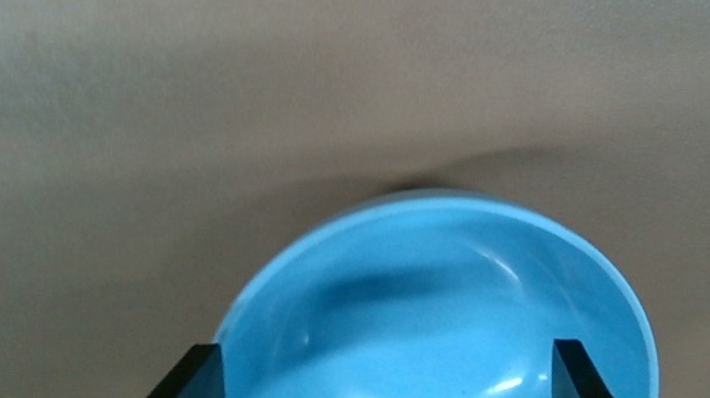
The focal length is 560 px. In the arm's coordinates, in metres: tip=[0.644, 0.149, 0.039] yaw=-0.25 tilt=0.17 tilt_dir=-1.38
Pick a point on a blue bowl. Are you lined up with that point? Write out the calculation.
Blue bowl: pixel (387, 348)
Spot straight below the gripper: (389, 295)
Offset right in the picture ≈ -0.001 m
Offset up in the picture ≈ -0.022 m
Picture right, in the arm's axes = (cos(yaw), sin(yaw)) = (cos(-0.25), sin(-0.25)) = (0.969, -0.247)
Picture up, in the arm's axes = (-sin(yaw), cos(yaw)) = (0.247, 0.969)
Move = offset right × picture right + offset up × picture up = -0.001 × (0.969, -0.247) + (-0.022) × (0.247, 0.969) = (-0.006, -0.021) m
Goal = tip + move = (0.644, 0.149) + (-0.006, -0.021) = (0.638, 0.128) m
Length of the move = √((-0.006)² + (-0.021)²) = 0.022 m
Lined up (within 0.02 m)? 0.022 ≥ 0.02, so no
